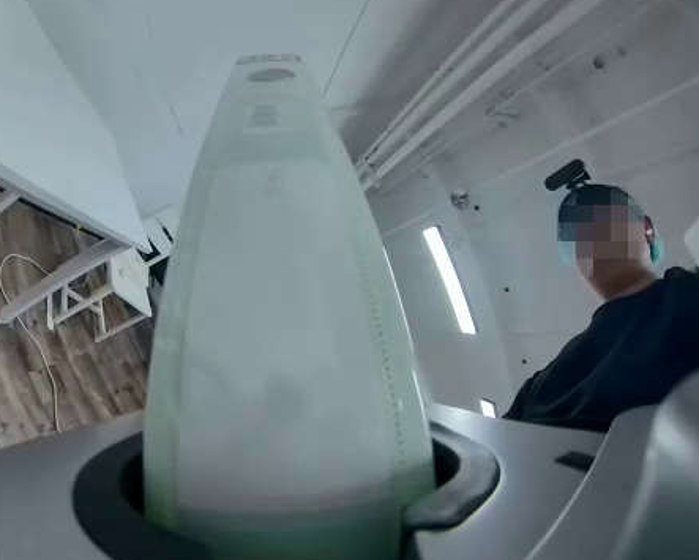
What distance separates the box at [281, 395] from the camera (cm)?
6.7 cm

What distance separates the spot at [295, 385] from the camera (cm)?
6.9 cm

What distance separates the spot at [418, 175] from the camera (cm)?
240.1 cm

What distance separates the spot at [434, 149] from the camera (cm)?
181.3 cm

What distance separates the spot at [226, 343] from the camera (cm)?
6.9 cm

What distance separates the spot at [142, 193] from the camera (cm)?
122.4 cm

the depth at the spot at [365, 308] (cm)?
8.5 cm

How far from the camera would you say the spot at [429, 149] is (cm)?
182.4 cm

